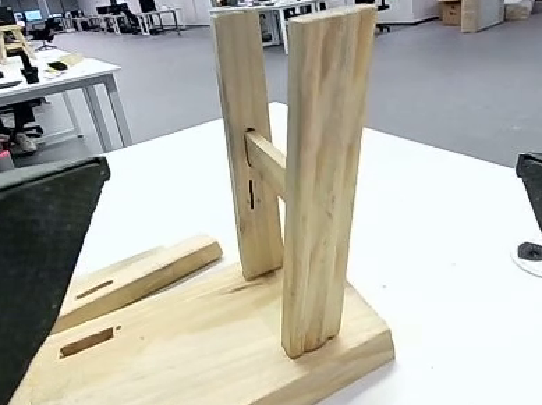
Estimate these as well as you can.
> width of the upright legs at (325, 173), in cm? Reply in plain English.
The width of the upright legs at (325, 173) is 3.9 cm.
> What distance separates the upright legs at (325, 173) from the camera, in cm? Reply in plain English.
Judging by eye, the upright legs at (325, 173) are 21.6 cm from the camera.
